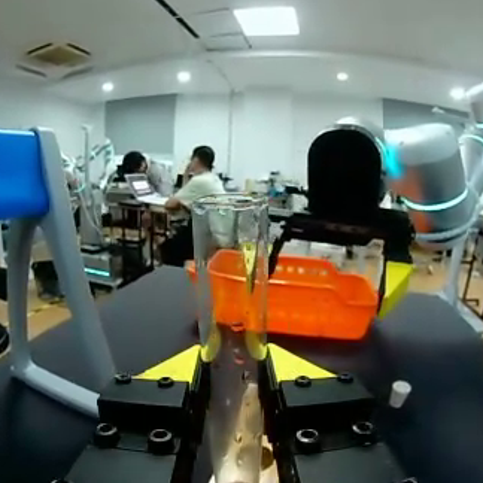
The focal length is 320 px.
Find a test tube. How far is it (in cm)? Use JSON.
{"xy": [231, 222], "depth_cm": 8.4}
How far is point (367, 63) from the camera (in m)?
3.306
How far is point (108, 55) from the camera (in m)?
3.566
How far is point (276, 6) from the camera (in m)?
2.409
